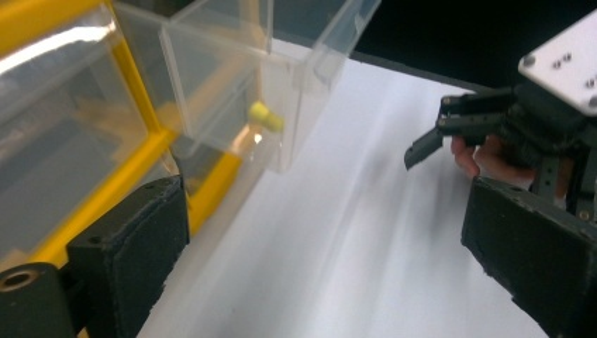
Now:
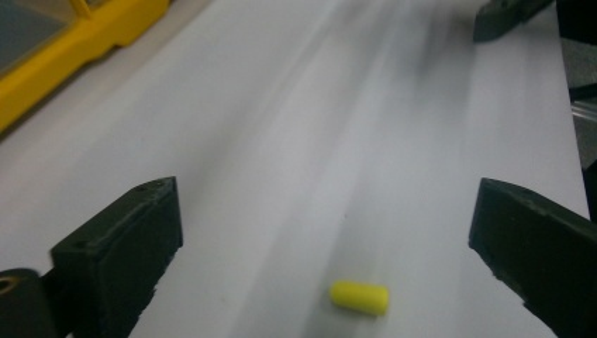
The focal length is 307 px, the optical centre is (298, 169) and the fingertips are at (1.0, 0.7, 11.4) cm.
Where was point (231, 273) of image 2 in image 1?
out of view
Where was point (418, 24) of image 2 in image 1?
[429, 182]
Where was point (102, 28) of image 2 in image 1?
[200, 217]
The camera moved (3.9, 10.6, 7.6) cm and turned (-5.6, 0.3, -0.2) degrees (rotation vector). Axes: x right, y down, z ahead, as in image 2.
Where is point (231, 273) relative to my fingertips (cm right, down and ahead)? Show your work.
Same point in image 1: out of view, so can't triangulate
Depth by eye: about 14.4 cm
Right of the camera = (x - centre x) * depth / focal length = (231 - 298) * 14.4 / 307 = -3.1 cm
Down from the camera = (y - centre y) * depth / focal length = (273 - 169) * 14.4 / 307 = 4.9 cm
From the fingertips = (right, down, depth) - fingertips = (-3.1, 4.9, 14.4) - (1.0, 0.7, 11.4) = (-4.1, 4.2, 3.0) cm
Would closing now pinch that exact spot? no
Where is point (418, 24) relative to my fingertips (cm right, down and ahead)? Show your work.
Same point in image 1: (429, 182)
Lens distortion: small
Corrected for the turn = (429, 182) rotated by (5.6, -0.3, 0.2) degrees = (427, 152)
Disparity in y = 152 - 24 = 128 px
Pixels from centre = 152 - 169 = -17 px
Depth = (focal length * move down - pixels from centre * move ahead) / disparity = (307 * 10.6 - (-17) * 7.6) / 128 = (3254.2 - (-129.2)) / 128 = 3383.4 / 128 = 26.4 cm
Right of the camera: about 10.4 cm
Down from the camera: about -12.6 cm
From the fingertips = (right, down, depth) - fingertips = (10.4, -12.6, 26.4) - (1.0, 0.7, 11.4) = (9.4, -13.3, 15.0) cm
Would closing now pinch that exact spot? no
